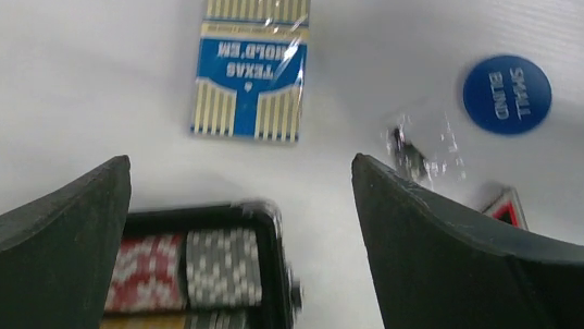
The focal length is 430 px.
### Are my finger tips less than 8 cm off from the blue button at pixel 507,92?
No.

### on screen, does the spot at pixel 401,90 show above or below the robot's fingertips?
Above.

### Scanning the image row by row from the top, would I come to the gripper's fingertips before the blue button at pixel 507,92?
No.

